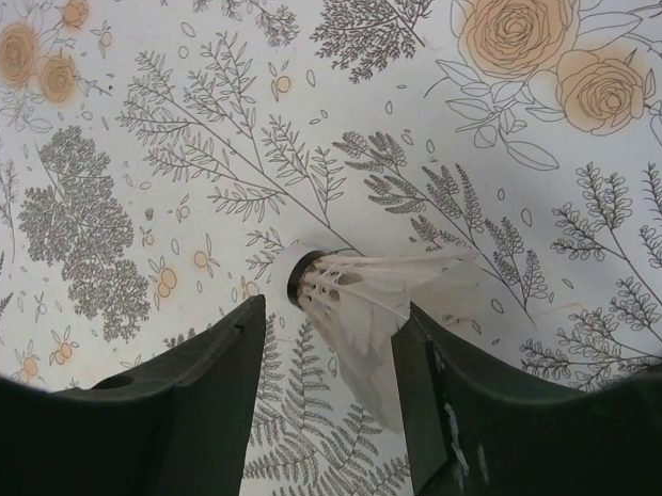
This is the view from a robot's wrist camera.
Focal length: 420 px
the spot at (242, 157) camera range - 0.206 m
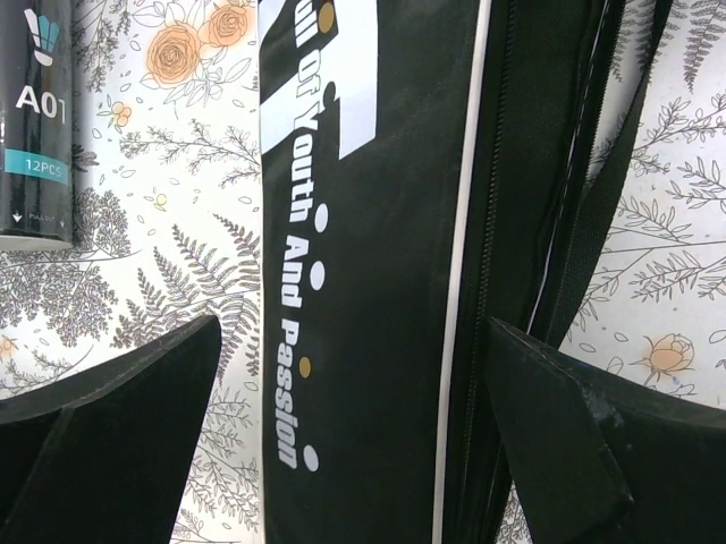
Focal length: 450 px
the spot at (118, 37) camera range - 0.292 m
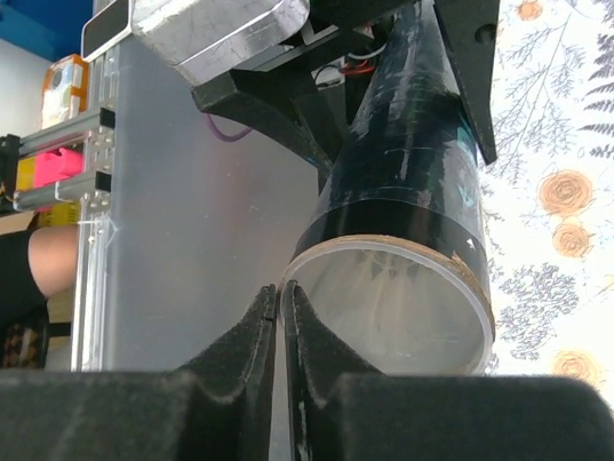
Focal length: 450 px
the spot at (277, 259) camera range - 0.530 m
